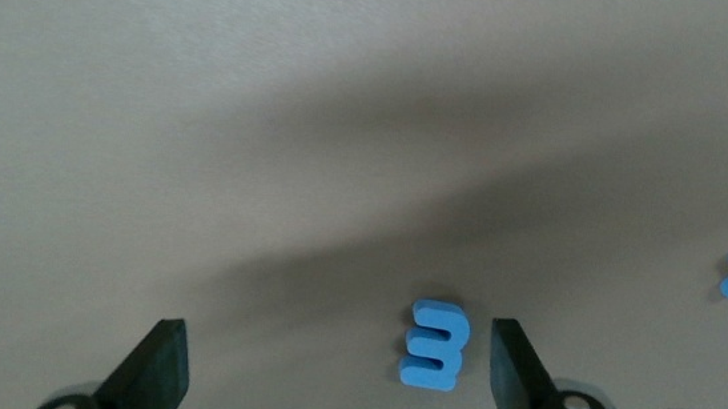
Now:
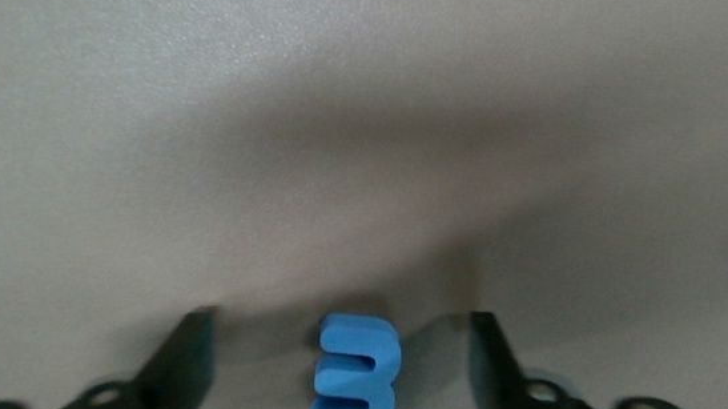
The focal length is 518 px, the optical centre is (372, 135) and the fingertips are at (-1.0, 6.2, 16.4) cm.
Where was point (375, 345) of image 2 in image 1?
[452, 323]
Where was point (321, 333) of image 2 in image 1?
[414, 312]
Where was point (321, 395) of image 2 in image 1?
[411, 354]
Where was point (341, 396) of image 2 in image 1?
[425, 356]
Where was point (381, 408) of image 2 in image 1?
[451, 366]
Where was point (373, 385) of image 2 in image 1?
[448, 350]
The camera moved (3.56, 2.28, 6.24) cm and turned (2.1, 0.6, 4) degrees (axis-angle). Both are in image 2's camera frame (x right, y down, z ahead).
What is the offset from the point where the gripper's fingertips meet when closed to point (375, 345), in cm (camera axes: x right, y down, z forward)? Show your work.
Match in image 1: (452, 323)
Lens distortion: small
Corrected for the turn = (452, 323) rotated by (-2.1, -0.6, -4) degrees = (461, 338)
Parallax in x = 461 - 375 = 86 px
Pixels from centre = 461 - 372 = 89 px
Depth = (focal length * move right - pixels from centre * move ahead) / parallax = (518 * 3.56 - 89 * 6.24) / 86 = (1844.08 - 555.36) / 86 = 1288.72 / 86 = 15.0 cm
Right of the camera = (x - centre x) * depth / focal length = (375 - 372) * 15.0 / 518 = 0.1 cm
Down from the camera = (y - centre y) * depth / focal length = (345 - 135) * 15.0 / 518 = 6.1 cm
From the fingertips = (right, down, depth) - fingertips = (0.1, 6.1, 15.0) - (-1.0, 6.2, 16.4) = (1.1, -0.1, -1.4) cm
Between the fingers? yes
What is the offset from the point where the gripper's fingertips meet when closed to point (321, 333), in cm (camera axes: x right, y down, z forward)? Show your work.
Match in image 1: (414, 312)
Lens distortion: small
Corrected for the turn = (414, 312) rotated by (-2.1, -0.6, -4) degrees = (422, 330)
Parallax in x = 422 - 321 = 101 px
Pixels from centre = 422 - 372 = 50 px
Depth = (focal length * move right - pixels from centre * move ahead) / parallax = (518 * 3.56 - 50 * 6.24) / 101 = (1844.08 - 312) / 101 = 1532.08 / 101 = 15.2 cm
Right of the camera = (x - centre x) * depth / focal length = (321 - 372) * 15.2 / 518 = -1.5 cm
Down from the camera = (y - centre y) * depth / focal length = (333 - 135) * 15.2 / 518 = 5.8 cm
From the fingertips = (right, down, depth) - fingertips = (-1.5, 5.8, 15.2) - (-1.0, 6.2, 16.4) = (-0.5, -0.4, -1.2) cm
Between the fingers? yes
